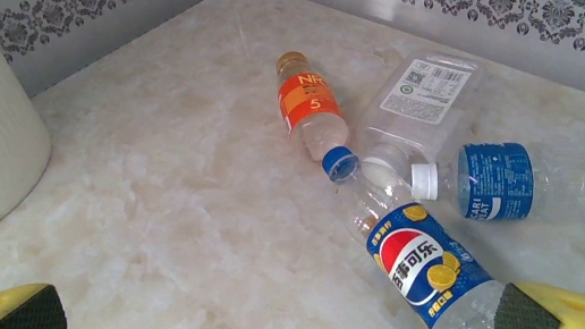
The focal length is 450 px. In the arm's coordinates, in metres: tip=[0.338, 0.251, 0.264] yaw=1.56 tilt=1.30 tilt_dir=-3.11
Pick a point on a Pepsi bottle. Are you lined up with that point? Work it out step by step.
Pepsi bottle: at (421, 263)
Where the gripper would land if lowered vertically: below the image
Gap right in the image ≈ 0.068 m
Gap up in the image ≈ 0.124 m
Image right, in the arm's axes = (cos(yaw), sin(yaw)) = (cos(1.56), sin(1.56)) = (0.011, 1.000)
Image up, in the arm's axes = (-sin(yaw), cos(yaw)) = (-1.000, 0.011)
Move = gap right × image right + gap up × image up = 0.068 × (0.011, 1.000) + 0.124 × (-1.000, 0.011) = (-0.123, 0.069) m
New position = tip + move = (0.338, 0.251) + (-0.123, 0.069) = (0.215, 0.320) m
Length of the move = √((-0.123)² + 0.069²) = 0.141 m
Lined up (within 0.02 m)? 0.141 ≥ 0.02, so no
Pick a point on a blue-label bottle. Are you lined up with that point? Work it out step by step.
Blue-label bottle: at (527, 182)
Where the gripper would land if lowered vertically: below the image
Gap right in the image ≈ 0.161 m
Gap up in the image ≈ 0.182 m
Image right, in the arm's axes = (cos(yaw), sin(yaw)) = (cos(1.56), sin(1.56)) = (0.011, 1.000)
Image up, in the arm's axes = (-sin(yaw), cos(yaw)) = (-1.000, 0.011)
Move = gap right × image right + gap up × image up = 0.161 × (0.011, 1.000) + 0.182 × (-1.000, 0.011) = (-0.180, 0.163) m
New position = tip + move = (0.338, 0.251) + (-0.180, 0.163) = (0.158, 0.414) m
Length of the move = √((-0.180)² + 0.163²) = 0.243 m
Lined up (within 0.02 m)? 0.243 ≥ 0.02, so no
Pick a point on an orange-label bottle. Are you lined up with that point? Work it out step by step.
Orange-label bottle: at (306, 104)
Where the gripper would land if lowered vertically: below the image
Gap right in the image ≈ 0.000 m
Gap up in the image ≈ 0.299 m
Image right, in the arm's axes = (cos(yaw), sin(yaw)) = (cos(1.56), sin(1.56)) = (0.011, 1.000)
Image up, in the arm's axes = (-sin(yaw), cos(yaw)) = (-1.000, 0.011)
Move = gap right × image right + gap up × image up = 0.000 × (0.011, 1.000) + 0.299 × (-1.000, 0.011) = (-0.299, 0.003) m
New position = tip + move = (0.338, 0.251) + (-0.299, 0.003) = (0.039, 0.254) m
Length of the move = √((-0.299)² + 0.003²) = 0.299 m
Lined up (within 0.02 m)? 0.299 ≥ 0.02, so no
